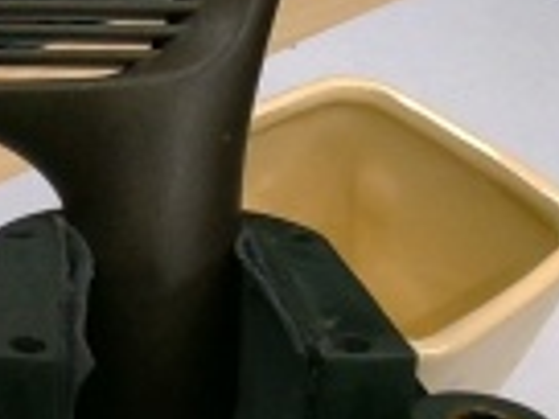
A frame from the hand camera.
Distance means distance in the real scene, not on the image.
The distance separating the spot at (363,371) and the spot at (137,125) is roughly 4 cm.
From the lens, the spot at (499,6) is about 57 cm away.
Looking through the camera, the spot at (466,80) is about 50 cm away.
From the lens, the spot at (363,371) is about 8 cm away.
The estimated depth of the spot at (462,92) from the camera is 49 cm.
In this image, the depth of the spot at (511,310) is roughly 20 cm.
The spot at (137,125) is at a depth of 10 cm.
